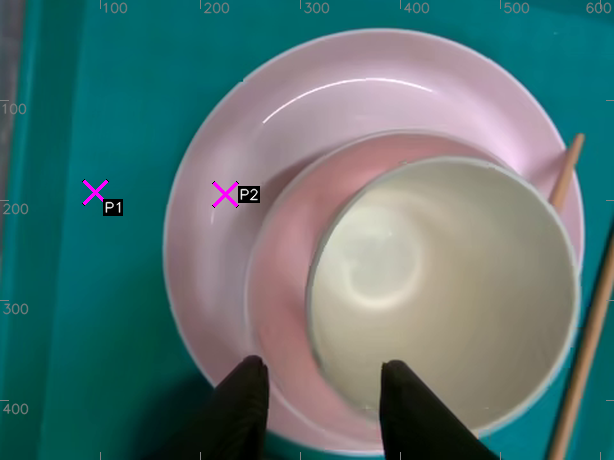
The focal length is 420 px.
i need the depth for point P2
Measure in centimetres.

The z-distance from the camera to point P2 is 18.3 cm.

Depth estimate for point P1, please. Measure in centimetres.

Point P1 lies at roughly 18.9 cm from the camera.

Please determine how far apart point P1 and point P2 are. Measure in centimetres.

The actual distance between point P1 and point P2 is close to 5.9 cm.

